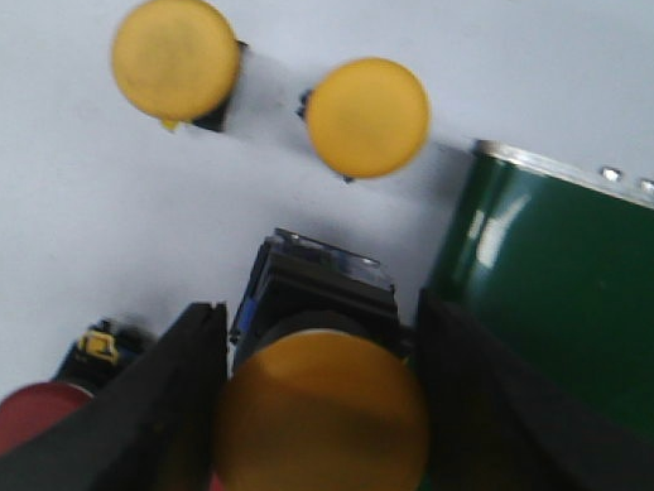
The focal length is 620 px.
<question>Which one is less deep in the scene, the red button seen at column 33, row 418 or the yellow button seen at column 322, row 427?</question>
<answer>the yellow button</answer>
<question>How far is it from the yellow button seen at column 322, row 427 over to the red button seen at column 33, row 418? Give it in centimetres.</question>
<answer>13.0 cm</answer>
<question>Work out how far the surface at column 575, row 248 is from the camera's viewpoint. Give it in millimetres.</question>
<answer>201 mm</answer>
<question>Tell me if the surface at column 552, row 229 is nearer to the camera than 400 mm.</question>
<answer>yep</answer>
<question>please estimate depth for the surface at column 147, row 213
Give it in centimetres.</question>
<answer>26.2 cm</answer>
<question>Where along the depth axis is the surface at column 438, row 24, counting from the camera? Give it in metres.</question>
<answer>0.258 m</answer>
